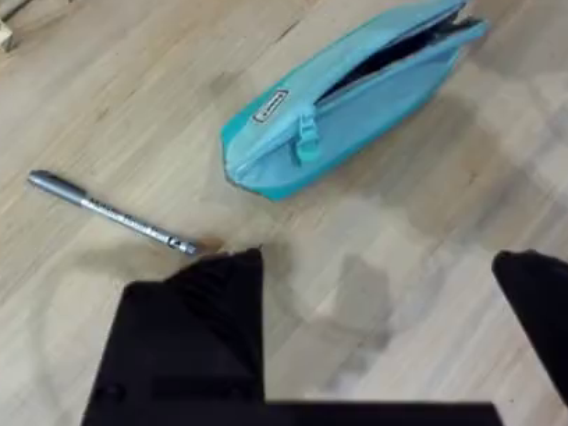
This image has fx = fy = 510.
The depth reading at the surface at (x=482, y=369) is 435 millimeters.
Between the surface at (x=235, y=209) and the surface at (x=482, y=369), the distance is 250 millimeters.
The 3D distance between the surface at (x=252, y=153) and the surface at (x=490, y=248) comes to 235 millimeters.
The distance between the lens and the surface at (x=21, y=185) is 393 millimeters.
